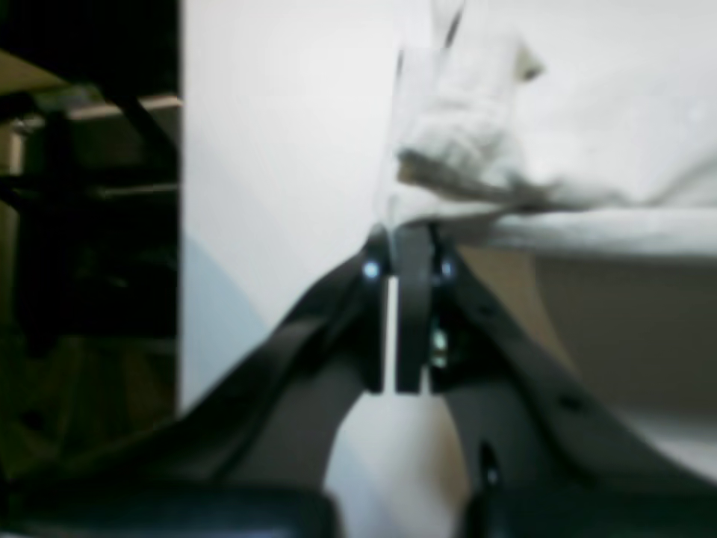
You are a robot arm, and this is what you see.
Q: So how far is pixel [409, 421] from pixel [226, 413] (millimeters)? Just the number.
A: 184
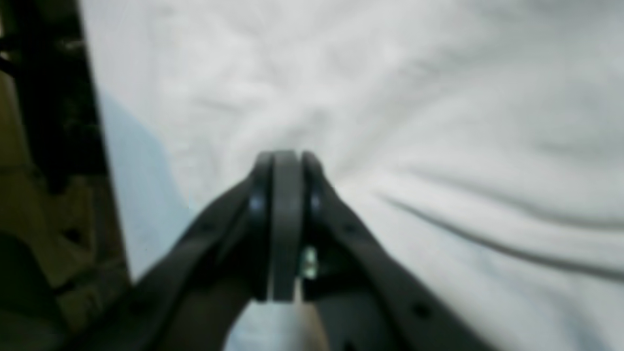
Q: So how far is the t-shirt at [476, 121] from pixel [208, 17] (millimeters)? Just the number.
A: 122
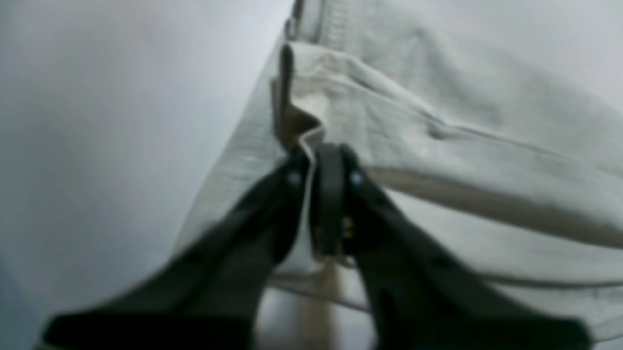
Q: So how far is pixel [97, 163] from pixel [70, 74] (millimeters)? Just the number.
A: 36
